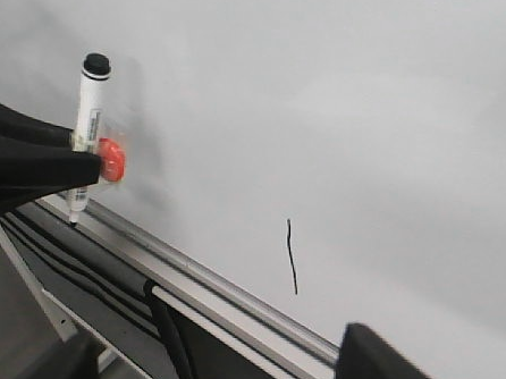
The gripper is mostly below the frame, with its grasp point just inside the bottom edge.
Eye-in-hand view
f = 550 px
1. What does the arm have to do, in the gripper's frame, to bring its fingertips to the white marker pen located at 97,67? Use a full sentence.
The three-part move needed to put the fingertips on the white marker pen located at 97,67 is 0.064 m left, 0.041 m up and 0.210 m forward.
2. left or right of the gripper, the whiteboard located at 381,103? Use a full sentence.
Measured against the claw, the whiteboard located at 381,103 lies right.
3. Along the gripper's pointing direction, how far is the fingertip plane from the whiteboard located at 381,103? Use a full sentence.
Along where the gripper points, the separation between its tips and the whiteboard located at 381,103 is 0.131 m.
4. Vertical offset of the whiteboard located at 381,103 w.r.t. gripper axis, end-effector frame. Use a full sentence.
In the gripper's frame, the whiteboard located at 381,103 sits relative to its pointing line, up or down, at 0.034 m up.
